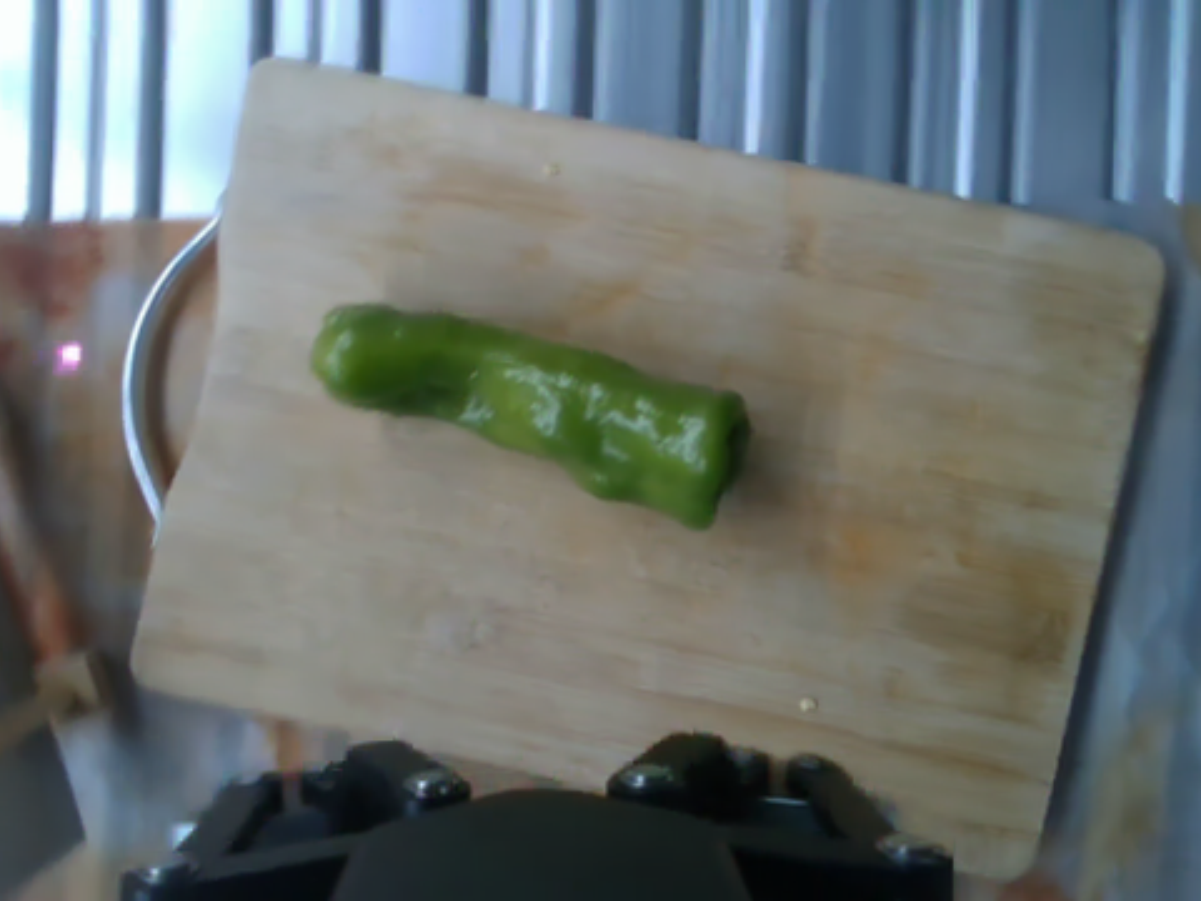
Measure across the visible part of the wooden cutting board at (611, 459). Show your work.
Actual size ≈ 32.8 cm
Edges: (208, 374), (1099, 563)
Size in pixels = √((1099 - 208)² + (563 - 374)²) = 911 px
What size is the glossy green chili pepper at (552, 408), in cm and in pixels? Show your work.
Actual size ≈ 14.3 cm
Edges: (320, 333), (739, 469)
Size in pixels = √((739 - 320)² + (469 - 333)²) = 441 px
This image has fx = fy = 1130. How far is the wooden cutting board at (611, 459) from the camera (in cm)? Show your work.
Distance = focal length × actual size / size in pixels = 1130 × 32.8 / 911 = 40.7 cm
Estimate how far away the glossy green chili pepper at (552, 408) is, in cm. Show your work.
Distance = focal length × actual size / size in pixels = 1130 × 14.3 / 441 = 36.6 cm
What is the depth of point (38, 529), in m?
0.421
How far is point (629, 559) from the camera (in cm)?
40.8
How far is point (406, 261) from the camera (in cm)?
40.3
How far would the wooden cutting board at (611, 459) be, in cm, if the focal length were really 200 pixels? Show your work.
Distance = focal length × actual size / size in pixels = 200 × 32.8 / 911 = 7.2 cm
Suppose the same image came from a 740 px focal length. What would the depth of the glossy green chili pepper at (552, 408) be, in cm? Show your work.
Distance = focal length × actual size / size in pixels = 740 × 14.3 / 441 = 24.0 cm
